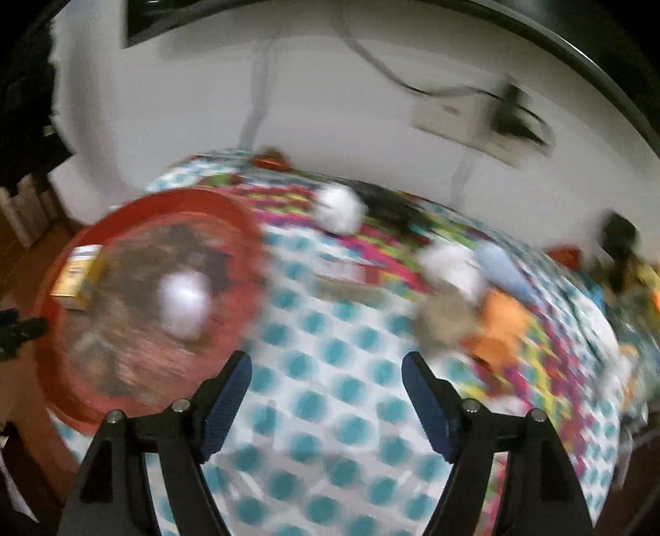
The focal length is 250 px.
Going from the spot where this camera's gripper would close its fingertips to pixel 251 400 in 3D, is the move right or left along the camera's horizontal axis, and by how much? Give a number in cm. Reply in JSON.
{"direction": "left", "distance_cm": 5.9}

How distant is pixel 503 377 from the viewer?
0.637 ft

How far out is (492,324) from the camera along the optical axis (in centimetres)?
19.2

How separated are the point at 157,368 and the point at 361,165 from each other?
38.8 cm

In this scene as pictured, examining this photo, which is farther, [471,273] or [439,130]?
[439,130]

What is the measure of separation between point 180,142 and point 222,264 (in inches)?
16.15

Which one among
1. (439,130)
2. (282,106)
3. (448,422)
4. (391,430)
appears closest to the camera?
(448,422)

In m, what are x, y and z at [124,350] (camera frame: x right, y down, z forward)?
(-0.197, 0.064, 0.185)

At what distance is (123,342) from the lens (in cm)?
19.0

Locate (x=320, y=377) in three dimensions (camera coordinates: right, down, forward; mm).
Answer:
(-4, 74, 194)

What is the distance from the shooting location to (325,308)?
236 millimetres

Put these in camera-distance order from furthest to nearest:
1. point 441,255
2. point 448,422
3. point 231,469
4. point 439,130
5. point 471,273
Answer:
point 439,130 → point 441,255 → point 471,273 → point 231,469 → point 448,422

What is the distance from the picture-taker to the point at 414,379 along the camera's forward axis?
0.317 feet

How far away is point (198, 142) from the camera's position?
0.429 m

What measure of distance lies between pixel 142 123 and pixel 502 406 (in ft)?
2.793

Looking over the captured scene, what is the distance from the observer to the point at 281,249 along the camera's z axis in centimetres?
28.1

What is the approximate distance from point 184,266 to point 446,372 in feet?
0.957

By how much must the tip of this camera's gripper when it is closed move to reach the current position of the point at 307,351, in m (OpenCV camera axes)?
(-0.017, 0.020, 0.078)

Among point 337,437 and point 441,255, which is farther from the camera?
point 441,255

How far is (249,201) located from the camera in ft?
1.105

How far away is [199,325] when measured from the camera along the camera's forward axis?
19.1cm

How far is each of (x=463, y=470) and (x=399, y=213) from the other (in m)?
0.270

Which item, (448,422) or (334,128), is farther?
(334,128)

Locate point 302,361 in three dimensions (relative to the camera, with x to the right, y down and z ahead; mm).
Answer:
(-19, 63, 202)

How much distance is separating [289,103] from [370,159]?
0.161m

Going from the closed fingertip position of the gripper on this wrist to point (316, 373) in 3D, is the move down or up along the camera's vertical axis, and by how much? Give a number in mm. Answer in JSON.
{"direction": "down", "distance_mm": 35}

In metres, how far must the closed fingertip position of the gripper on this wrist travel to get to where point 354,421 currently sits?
0.083
